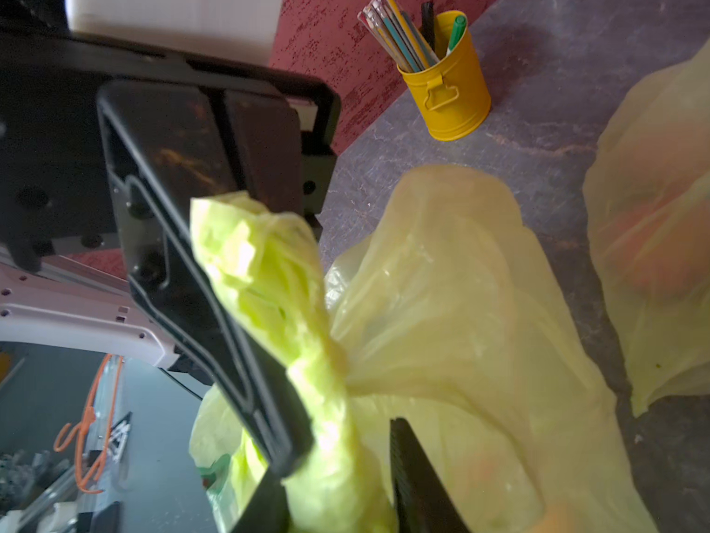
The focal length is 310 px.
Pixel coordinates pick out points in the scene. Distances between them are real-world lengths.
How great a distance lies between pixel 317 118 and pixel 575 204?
12.88 inches

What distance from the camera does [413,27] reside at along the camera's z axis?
37.8 cm

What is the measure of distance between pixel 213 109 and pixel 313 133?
47 mm

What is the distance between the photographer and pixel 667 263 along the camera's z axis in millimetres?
201

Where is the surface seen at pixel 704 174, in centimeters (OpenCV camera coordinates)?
(19.7, -4.9, 18.2)

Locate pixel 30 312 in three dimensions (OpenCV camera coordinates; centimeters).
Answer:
(-29.9, 4.0, 27.8)

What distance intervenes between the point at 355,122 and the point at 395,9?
0.272m

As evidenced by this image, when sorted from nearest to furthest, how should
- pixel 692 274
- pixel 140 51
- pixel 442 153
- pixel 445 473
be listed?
1. pixel 140 51
2. pixel 445 473
3. pixel 692 274
4. pixel 442 153

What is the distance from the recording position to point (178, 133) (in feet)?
0.214

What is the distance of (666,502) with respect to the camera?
22.6 cm

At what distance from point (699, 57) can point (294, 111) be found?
22.7 cm

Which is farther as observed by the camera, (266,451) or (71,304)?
(71,304)

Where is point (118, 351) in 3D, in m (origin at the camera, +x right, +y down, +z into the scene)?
(-0.255, 0.085, 0.329)

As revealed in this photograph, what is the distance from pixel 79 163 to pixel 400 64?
41.4 centimetres

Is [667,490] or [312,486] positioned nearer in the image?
[312,486]

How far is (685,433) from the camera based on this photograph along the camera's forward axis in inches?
9.17

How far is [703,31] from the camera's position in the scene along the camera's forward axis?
33.4 cm

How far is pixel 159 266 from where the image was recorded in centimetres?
9.1

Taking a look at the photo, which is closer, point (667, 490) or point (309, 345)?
point (309, 345)

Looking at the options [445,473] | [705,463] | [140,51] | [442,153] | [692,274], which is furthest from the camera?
[442,153]

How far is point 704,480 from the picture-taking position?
0.221m

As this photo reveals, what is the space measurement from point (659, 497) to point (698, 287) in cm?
14.5

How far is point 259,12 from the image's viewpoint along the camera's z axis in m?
0.086
